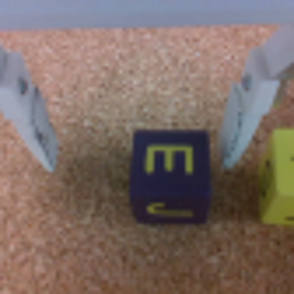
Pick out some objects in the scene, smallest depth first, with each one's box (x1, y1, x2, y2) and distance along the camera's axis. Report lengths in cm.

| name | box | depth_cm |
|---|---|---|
| yellow cube | [259, 130, 294, 224] | 16.0 |
| dark purple cube | [130, 130, 210, 224] | 16.2 |

